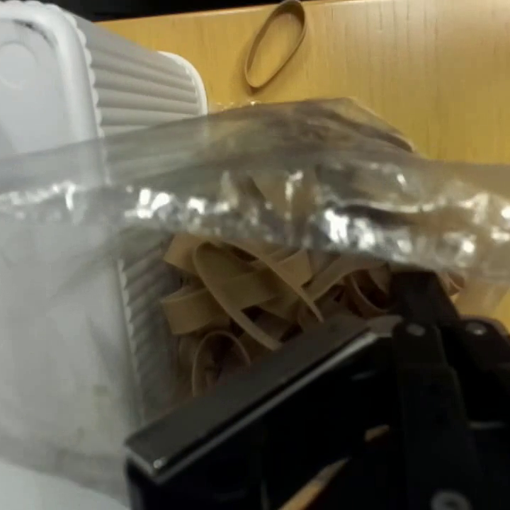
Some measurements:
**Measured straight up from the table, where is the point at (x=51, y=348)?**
About 16 cm.

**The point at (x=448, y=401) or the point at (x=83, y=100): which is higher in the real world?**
The point at (x=448, y=401).

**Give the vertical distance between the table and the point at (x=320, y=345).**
About 22 cm.

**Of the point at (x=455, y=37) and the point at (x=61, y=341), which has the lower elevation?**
The point at (x=455, y=37).

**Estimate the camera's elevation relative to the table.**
About 34 cm.

